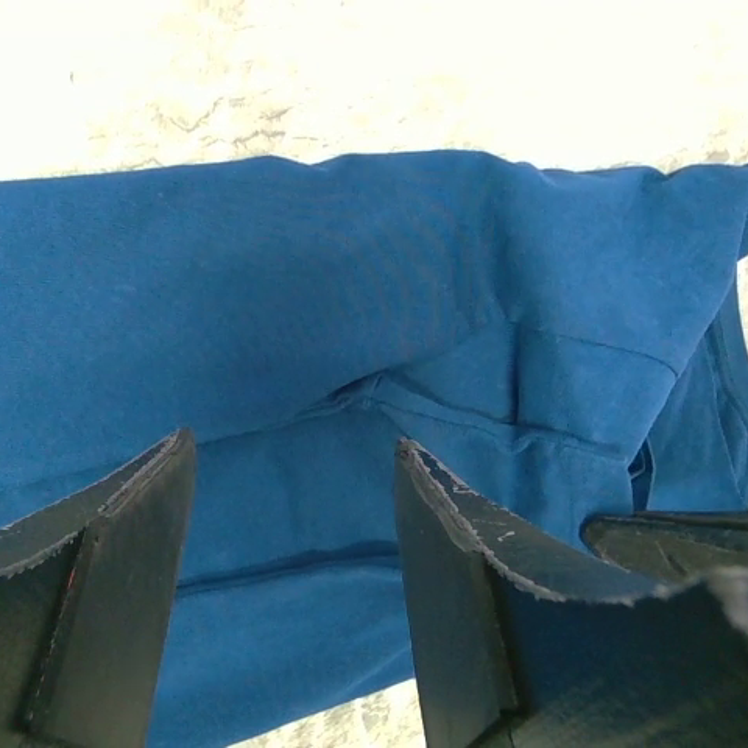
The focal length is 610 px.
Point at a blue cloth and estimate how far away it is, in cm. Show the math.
Pixel: (529, 320)
Edges: (308, 165), (328, 706)
Size in pixels = √((328 − 308)² + (706 − 165)²) = 541 px
Real size ≈ 22.6 cm
Depth = focal length × real size / size in pixels = 610 × 22.6 / 541 = 25.5 cm
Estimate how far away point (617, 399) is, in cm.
25.0
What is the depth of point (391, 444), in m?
0.26
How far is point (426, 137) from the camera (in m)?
0.25
